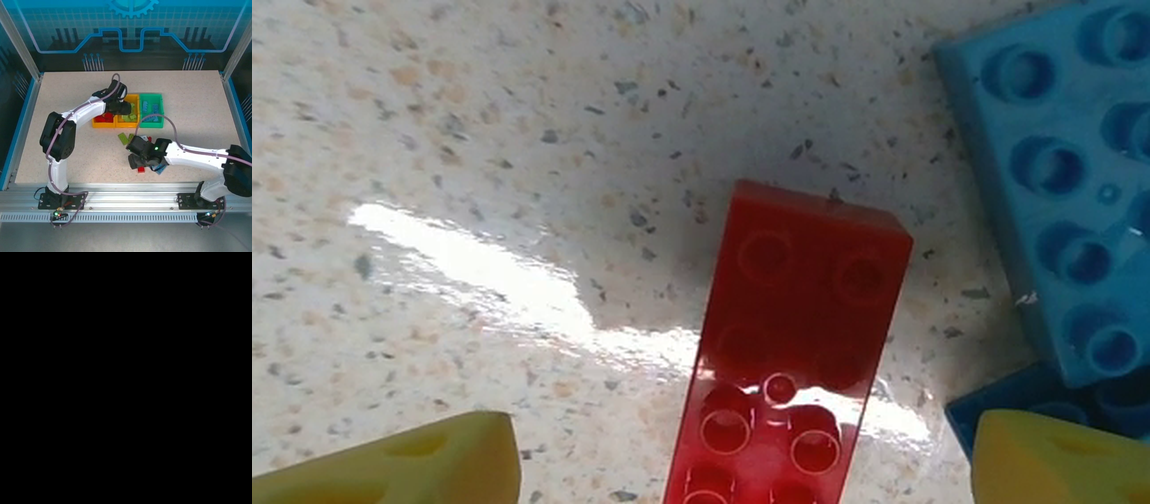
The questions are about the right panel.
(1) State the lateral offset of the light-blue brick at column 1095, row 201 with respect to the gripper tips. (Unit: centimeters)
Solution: right by 5.8 centimeters
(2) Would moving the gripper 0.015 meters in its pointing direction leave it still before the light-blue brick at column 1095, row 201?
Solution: yes
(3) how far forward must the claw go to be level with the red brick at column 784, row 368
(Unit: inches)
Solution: 1.0 inches
